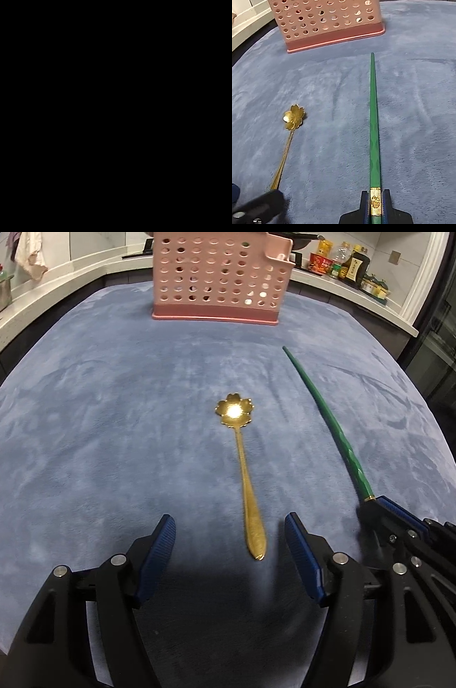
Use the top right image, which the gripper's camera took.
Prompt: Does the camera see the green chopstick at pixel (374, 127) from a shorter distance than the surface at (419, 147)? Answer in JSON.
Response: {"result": false}

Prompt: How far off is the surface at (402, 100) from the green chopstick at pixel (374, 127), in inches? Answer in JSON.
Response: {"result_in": 1.7}

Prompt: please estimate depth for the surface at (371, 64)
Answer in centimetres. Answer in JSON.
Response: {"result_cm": 24.1}

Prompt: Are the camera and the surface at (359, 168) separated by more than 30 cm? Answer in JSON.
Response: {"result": false}

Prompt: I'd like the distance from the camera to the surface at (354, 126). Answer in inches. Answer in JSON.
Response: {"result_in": 6.9}

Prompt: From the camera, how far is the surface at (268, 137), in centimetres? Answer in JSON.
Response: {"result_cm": 20.2}

